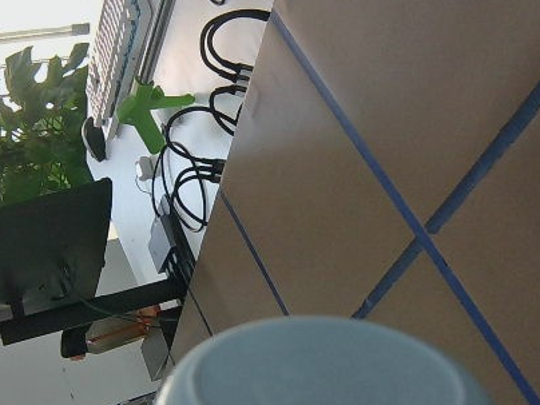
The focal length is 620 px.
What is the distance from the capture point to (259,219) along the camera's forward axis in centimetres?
65.1

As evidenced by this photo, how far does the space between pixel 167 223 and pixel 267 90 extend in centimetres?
57.7

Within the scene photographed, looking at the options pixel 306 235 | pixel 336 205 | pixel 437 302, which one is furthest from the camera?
pixel 306 235

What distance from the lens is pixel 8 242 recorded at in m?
0.890

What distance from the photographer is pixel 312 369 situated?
12.8cm

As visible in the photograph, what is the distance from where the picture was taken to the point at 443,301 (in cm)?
42.9

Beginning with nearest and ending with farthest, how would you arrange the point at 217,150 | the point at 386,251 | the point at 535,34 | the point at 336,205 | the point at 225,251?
the point at 535,34 → the point at 386,251 → the point at 336,205 → the point at 225,251 → the point at 217,150

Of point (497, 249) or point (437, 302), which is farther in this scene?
point (437, 302)

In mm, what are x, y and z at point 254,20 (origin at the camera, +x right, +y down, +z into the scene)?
(-16, -186, 655)

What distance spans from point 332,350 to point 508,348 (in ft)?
0.961

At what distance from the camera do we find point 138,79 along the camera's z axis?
2.747 ft

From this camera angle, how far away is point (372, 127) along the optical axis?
1.496ft

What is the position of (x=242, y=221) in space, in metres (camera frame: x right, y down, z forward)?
(-0.030, 0.021, 0.689)

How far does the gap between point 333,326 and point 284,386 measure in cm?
2.3

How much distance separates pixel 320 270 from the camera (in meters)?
0.566

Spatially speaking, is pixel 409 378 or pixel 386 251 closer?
pixel 409 378

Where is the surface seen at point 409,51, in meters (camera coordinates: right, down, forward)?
(0.089, -0.096, 0.407)

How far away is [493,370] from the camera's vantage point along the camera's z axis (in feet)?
1.316

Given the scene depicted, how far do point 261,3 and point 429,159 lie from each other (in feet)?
1.142

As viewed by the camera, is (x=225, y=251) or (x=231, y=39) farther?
(x=225, y=251)

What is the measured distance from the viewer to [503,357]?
39.1 cm

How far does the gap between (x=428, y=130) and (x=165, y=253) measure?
2.602ft

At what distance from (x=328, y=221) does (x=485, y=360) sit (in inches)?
7.18
